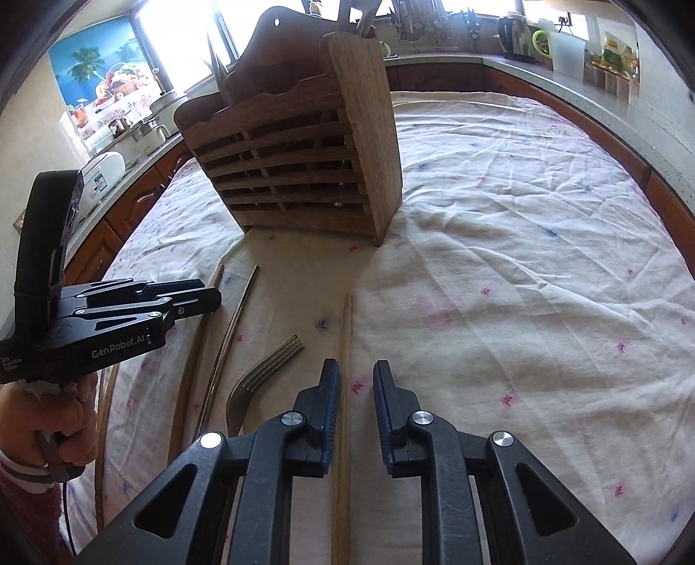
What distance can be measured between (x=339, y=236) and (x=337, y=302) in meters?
0.060

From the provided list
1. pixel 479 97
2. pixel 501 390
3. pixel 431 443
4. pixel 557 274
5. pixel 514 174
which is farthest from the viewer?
pixel 479 97

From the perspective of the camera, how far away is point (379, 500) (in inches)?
3.61

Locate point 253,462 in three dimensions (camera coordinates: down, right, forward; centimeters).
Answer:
(4.3, -2.6, 5.7)

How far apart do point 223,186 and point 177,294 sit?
97mm

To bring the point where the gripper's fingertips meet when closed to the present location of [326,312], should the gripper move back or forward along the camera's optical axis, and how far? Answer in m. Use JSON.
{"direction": "forward", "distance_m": 0.028}

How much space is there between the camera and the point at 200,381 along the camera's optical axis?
0.149 m

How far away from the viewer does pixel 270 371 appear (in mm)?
139

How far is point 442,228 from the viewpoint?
0.173 meters

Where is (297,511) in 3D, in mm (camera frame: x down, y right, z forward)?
(99, -26, 94)

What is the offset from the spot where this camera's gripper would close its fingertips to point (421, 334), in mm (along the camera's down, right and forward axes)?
(-18, 35, 5)

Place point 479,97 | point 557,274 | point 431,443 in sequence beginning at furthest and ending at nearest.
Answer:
point 479,97
point 557,274
point 431,443

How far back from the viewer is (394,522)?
8.4 cm

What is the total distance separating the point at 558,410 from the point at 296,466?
0.381 feet

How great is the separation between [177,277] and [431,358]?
9.42 inches

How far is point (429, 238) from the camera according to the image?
17.1cm

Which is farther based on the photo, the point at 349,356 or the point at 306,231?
the point at 306,231

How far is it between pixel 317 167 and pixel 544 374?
169mm

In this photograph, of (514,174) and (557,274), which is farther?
(514,174)

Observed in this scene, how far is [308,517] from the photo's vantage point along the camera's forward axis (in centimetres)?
9.1

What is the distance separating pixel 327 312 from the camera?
0.157m

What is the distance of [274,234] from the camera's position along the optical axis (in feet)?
0.712

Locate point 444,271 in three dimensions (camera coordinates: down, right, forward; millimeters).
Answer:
(-16, 55, 153)

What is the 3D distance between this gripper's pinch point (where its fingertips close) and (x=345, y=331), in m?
0.026

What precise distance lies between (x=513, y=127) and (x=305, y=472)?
40.9cm

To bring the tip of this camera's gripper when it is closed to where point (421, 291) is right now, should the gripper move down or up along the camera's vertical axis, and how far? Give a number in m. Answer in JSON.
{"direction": "up", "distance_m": 0.040}
